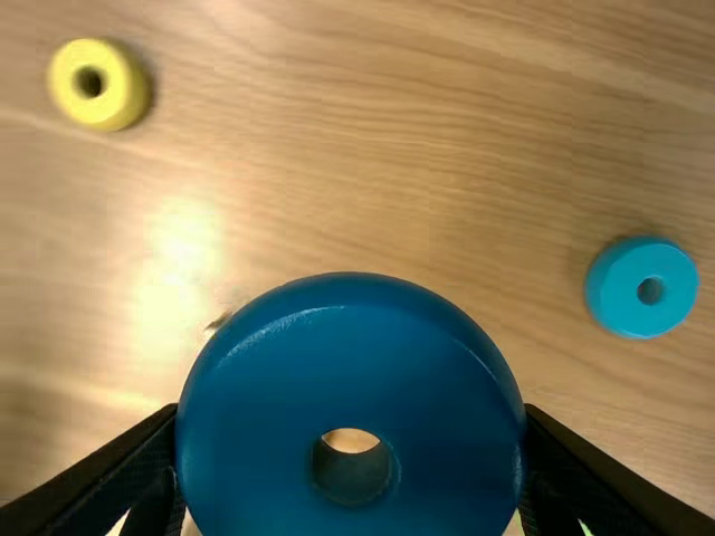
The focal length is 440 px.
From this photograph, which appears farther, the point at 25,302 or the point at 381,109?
the point at 25,302

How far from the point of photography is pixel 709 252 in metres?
0.267

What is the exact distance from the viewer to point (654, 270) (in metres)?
0.249

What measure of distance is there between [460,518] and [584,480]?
0.079ft

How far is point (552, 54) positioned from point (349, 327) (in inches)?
9.84

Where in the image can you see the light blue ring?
[628,290]

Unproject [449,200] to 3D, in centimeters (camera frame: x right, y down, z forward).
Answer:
(6.0, -4.2, 26.2)

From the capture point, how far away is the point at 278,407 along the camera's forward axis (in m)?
0.072

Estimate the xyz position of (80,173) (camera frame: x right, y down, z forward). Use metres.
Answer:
(-0.164, -0.059, 0.261)

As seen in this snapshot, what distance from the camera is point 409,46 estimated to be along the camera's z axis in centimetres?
24.6

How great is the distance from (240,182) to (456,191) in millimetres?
130

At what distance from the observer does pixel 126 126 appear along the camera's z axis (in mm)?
252

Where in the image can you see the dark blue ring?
[369, 303]

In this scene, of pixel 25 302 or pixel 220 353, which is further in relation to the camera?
pixel 25 302

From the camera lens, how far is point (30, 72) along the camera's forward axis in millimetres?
251

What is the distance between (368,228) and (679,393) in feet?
0.769

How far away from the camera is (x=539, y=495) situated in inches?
2.62

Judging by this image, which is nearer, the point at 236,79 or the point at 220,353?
the point at 220,353

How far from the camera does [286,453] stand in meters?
0.074
